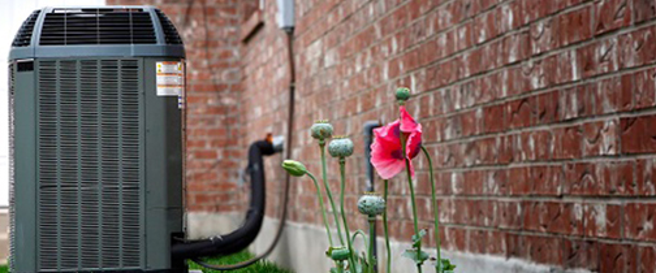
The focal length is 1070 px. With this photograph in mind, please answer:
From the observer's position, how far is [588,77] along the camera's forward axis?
6.90 feet

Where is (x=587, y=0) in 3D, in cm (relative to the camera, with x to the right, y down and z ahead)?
(51, -27, 210)

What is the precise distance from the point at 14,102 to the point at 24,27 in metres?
0.27

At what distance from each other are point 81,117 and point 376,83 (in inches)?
39.8

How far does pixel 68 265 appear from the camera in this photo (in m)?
3.61

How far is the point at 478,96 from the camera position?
2731 mm

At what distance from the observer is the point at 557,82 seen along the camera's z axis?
7.36ft

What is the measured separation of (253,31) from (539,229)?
169 inches

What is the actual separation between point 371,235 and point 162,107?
162 centimetres

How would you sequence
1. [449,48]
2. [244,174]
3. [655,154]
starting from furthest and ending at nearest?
[244,174] → [449,48] → [655,154]

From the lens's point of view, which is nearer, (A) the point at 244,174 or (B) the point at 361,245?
(B) the point at 361,245

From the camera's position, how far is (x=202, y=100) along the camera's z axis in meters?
7.21

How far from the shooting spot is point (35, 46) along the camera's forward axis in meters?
3.60

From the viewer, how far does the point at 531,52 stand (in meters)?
2.38

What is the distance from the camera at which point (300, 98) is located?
16.6 feet

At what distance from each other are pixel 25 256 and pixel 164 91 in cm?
73

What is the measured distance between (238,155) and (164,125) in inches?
143

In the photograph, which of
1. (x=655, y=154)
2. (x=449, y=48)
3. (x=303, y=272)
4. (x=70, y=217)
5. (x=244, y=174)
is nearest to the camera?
(x=655, y=154)

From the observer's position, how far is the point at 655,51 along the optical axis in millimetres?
1852

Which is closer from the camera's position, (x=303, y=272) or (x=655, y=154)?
(x=655, y=154)

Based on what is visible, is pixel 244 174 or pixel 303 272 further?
pixel 244 174

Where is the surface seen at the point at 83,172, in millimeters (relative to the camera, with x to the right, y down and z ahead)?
(-819, 120, 3594)

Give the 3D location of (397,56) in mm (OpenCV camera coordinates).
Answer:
(224, -257, 3453)
